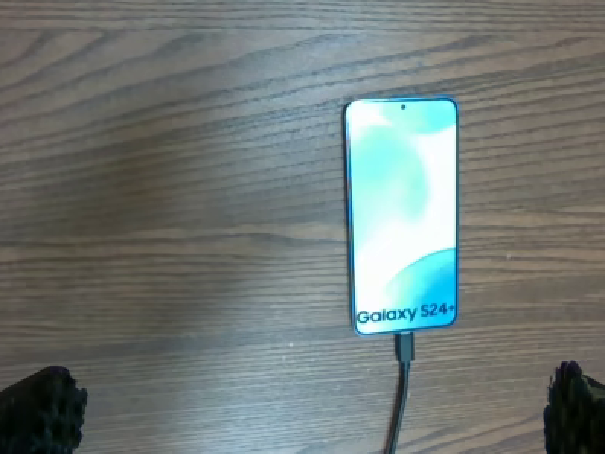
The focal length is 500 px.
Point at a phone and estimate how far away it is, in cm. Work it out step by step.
Pixel: (401, 128)
Edges: (400, 98), (400, 331)
Size in the image = 331 − 98 = 233 px
True size ≈ 15.7 cm
Depth = focal length × true size / size in the image = 500 × 15.7 / 233 = 33.7 cm
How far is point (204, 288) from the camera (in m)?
0.32
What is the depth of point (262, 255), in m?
0.33
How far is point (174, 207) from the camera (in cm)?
31.1
